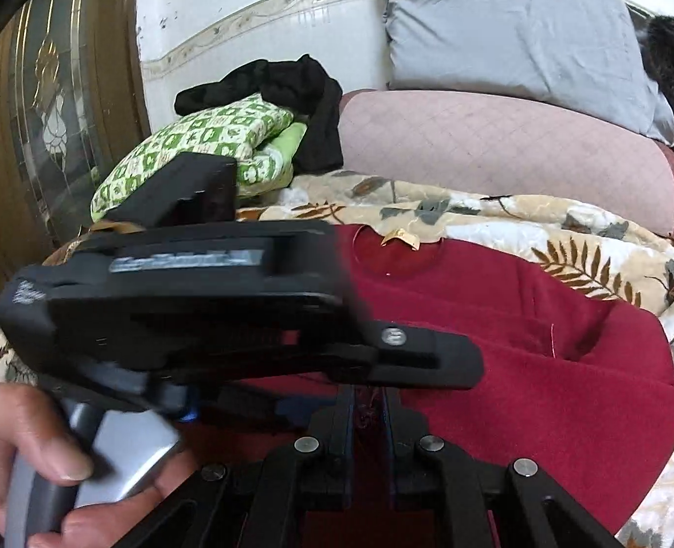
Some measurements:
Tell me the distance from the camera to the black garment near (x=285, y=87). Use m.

0.548m

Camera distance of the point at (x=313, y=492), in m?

0.062m

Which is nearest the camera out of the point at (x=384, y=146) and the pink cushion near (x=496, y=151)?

the pink cushion near (x=496, y=151)

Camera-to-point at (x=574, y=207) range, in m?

0.342m

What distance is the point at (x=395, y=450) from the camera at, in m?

0.073m

